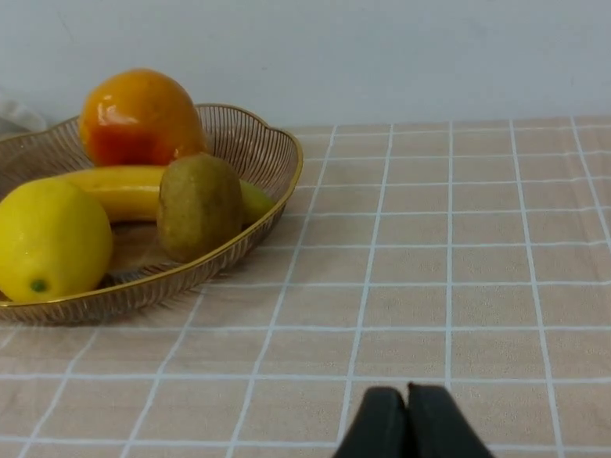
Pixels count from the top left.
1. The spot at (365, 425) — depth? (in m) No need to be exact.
Relative to the camera, the spot at (365, 425) sits at a depth of 0.10 metres.
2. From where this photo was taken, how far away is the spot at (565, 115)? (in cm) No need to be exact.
From the lens, the spot at (565, 115) is about 60 centimetres away.
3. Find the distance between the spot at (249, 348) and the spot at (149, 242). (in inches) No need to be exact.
The distance separating the spot at (249, 348) and the spot at (149, 242) is roughly 6 inches.
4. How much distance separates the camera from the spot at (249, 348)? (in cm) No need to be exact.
Looking through the camera, the spot at (249, 348) is about 39 centimetres away.
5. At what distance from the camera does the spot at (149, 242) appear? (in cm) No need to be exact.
The spot at (149, 242) is at a depth of 49 centimetres.
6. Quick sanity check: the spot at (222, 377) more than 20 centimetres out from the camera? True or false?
True.
